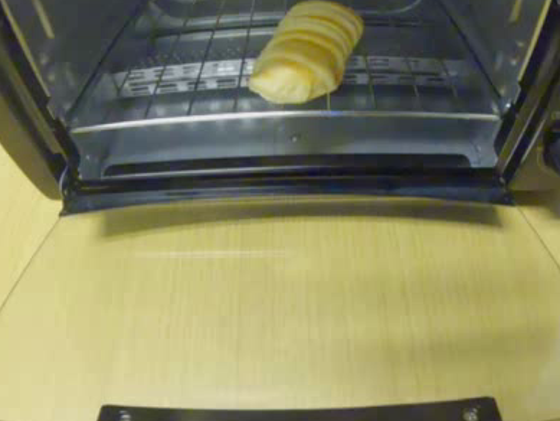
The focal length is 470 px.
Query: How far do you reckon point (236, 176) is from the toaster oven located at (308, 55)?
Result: 8.7 centimeters
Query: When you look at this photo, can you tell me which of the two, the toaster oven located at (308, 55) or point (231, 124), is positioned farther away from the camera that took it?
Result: point (231, 124)
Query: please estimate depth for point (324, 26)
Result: 25.2 centimeters
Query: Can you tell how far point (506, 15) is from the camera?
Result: 22.4 centimeters
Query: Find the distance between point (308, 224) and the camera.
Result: 28.5 centimeters
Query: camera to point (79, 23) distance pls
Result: 25.1 centimeters
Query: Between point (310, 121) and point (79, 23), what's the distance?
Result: 16.0 centimeters
